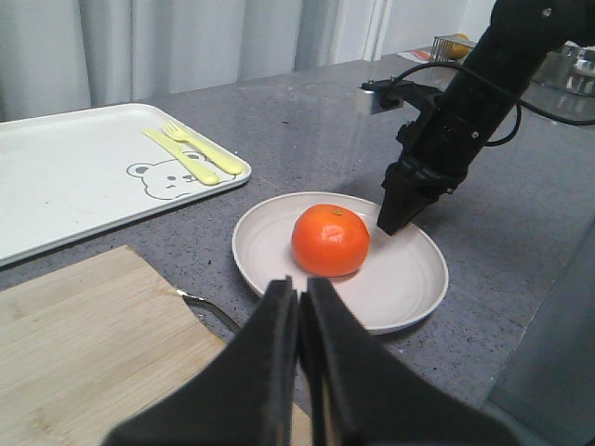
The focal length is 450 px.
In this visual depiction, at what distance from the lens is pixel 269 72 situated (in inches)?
38.82

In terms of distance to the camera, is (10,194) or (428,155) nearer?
(428,155)

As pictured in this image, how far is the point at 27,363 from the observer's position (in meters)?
0.291

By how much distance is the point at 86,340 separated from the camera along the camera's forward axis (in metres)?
0.313

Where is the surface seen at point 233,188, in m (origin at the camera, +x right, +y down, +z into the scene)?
(-0.077, -0.017, 0.544)

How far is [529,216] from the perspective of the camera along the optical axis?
58.0 centimetres

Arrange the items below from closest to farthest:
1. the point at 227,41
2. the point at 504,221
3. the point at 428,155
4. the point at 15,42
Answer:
the point at 428,155
the point at 504,221
the point at 15,42
the point at 227,41

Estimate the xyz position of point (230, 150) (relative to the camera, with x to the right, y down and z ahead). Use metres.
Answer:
(-0.094, -0.071, 0.627)

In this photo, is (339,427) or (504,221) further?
(504,221)

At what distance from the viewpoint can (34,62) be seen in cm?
62.2

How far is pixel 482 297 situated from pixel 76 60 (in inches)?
23.93

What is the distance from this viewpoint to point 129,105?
2.218ft

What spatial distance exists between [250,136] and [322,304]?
0.595 meters

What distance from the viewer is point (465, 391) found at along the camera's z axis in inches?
13.34

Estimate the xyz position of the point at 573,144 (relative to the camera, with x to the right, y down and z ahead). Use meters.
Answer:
(0.501, -0.106, 0.838)

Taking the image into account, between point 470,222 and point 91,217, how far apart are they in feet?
1.383

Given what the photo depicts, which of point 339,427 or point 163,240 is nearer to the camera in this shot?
point 339,427

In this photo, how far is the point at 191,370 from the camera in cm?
30.3

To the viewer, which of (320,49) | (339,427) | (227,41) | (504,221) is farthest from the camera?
(320,49)

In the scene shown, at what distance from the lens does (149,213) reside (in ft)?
1.512

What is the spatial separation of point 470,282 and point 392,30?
0.975 meters

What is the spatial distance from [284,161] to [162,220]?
21.2 centimetres

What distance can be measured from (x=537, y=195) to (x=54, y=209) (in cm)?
60.0
